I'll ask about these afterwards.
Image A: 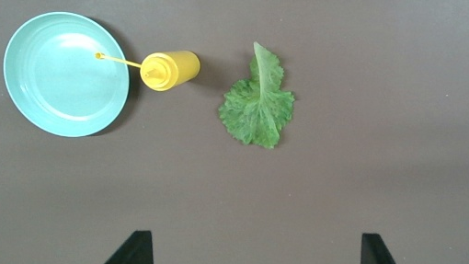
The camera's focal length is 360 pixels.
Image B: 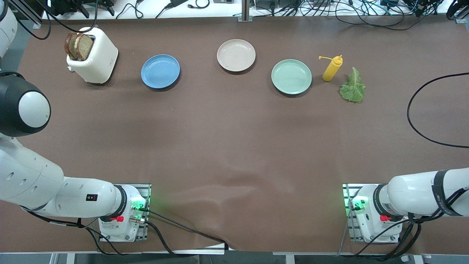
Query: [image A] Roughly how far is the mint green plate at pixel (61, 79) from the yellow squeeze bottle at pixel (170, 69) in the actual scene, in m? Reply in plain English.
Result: From the mint green plate at pixel (61, 79) to the yellow squeeze bottle at pixel (170, 69) it is 0.267m.
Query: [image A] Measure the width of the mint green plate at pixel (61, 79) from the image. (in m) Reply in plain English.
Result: The mint green plate at pixel (61, 79) is roughly 0.198m across.
